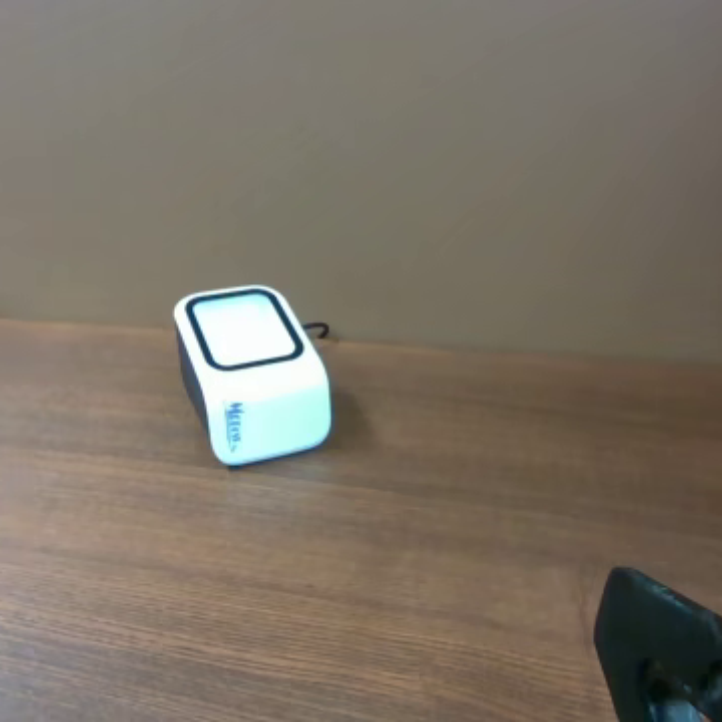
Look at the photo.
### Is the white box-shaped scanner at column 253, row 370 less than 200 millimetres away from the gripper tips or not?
No

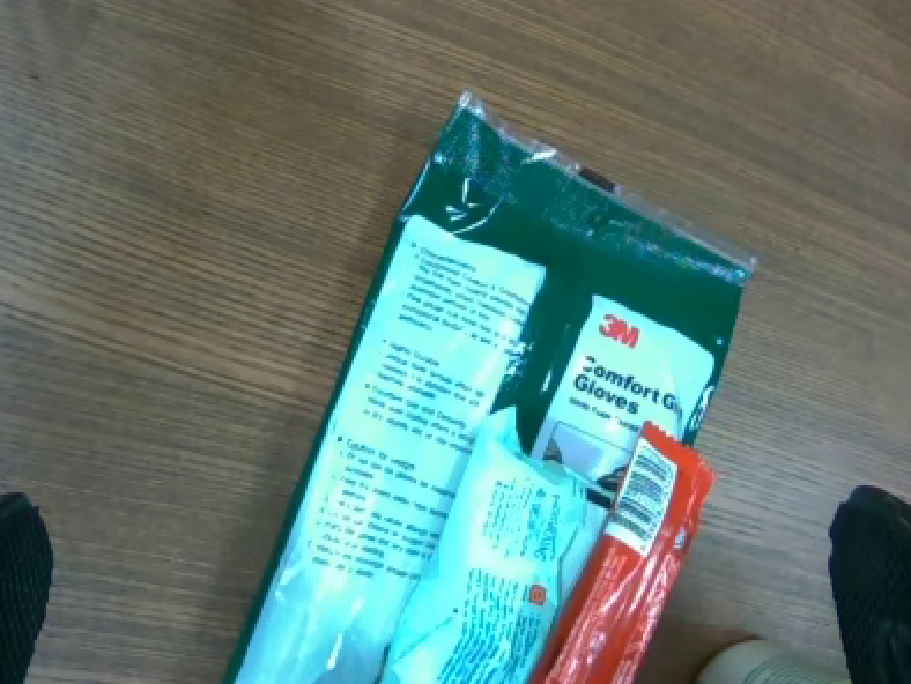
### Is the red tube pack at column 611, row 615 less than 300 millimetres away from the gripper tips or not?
Yes

